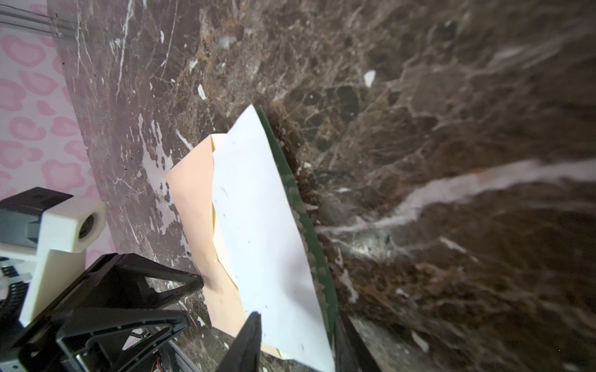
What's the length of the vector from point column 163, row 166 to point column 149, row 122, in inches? 1.8 inches
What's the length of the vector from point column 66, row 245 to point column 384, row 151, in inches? 8.3 inches
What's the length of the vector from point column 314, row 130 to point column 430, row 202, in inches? 2.1 inches
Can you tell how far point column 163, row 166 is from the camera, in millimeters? The camera is 226 millimeters from point column 163, row 166.
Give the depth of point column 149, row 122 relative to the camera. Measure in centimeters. Estimated at 22.5 centimeters.
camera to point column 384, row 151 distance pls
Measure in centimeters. Somewhere near 7.9 centimeters.
